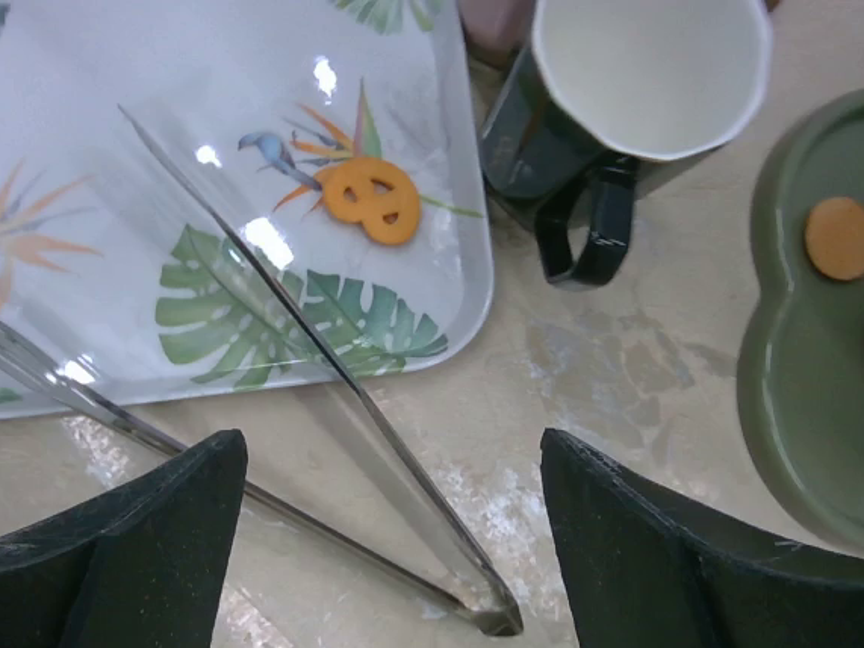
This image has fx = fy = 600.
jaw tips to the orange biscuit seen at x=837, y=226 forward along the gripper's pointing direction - 6.9in
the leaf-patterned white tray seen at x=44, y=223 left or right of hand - Left
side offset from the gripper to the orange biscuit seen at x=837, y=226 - 9.2in right
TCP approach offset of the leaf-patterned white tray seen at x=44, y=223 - 5.7in
